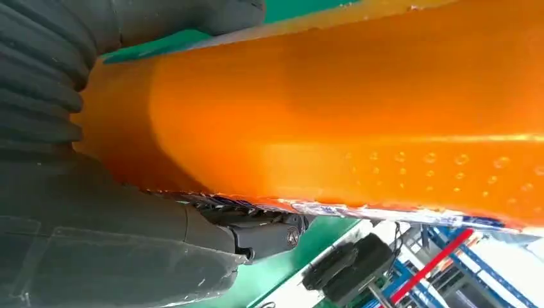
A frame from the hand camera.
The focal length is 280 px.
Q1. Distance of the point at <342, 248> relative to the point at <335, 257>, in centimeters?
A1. ~3.9 centimeters

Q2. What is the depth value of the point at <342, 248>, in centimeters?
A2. ~84.2 centimeters

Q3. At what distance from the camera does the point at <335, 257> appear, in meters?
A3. ~0.821 meters

